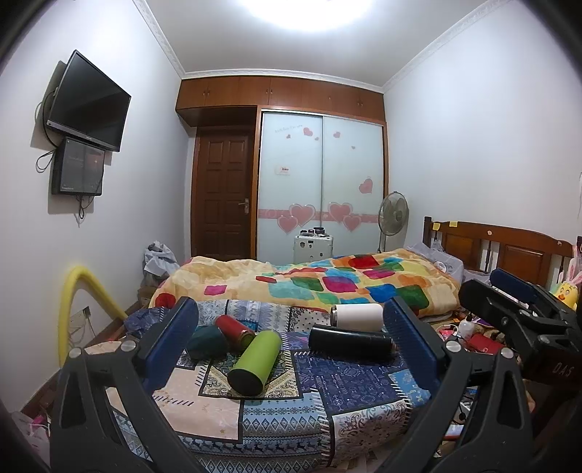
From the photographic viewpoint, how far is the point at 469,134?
1111mm

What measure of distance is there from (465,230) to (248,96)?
2508 millimetres

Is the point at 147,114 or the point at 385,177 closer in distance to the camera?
the point at 147,114

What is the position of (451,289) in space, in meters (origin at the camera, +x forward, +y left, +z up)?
(0.946, -0.852, -0.292)

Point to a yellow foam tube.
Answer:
(66, 303)

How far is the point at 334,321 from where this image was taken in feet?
1.721

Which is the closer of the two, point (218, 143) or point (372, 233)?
point (372, 233)

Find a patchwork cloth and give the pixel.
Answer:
(327, 385)

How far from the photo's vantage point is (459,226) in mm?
1310

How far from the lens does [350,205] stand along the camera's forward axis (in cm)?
246.1

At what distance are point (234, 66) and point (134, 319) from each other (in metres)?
2.682

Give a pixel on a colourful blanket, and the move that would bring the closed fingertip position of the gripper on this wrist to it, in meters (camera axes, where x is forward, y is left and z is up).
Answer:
(327, 283), offset (0.894, -0.166, -0.197)

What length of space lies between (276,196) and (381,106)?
1802mm

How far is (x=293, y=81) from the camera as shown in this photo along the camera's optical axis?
86.96 inches

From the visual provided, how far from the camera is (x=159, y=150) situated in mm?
1908

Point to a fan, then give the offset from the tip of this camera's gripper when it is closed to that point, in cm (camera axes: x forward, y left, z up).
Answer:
(392,218), offset (183.3, -95.5, 18.6)

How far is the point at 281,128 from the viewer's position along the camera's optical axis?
2.317 metres

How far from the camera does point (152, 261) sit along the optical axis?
64.12 inches

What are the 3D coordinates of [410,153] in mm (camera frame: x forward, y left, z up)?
(1959, -1220, 833)

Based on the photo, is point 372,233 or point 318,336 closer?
point 318,336

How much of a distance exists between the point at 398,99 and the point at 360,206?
4.580ft
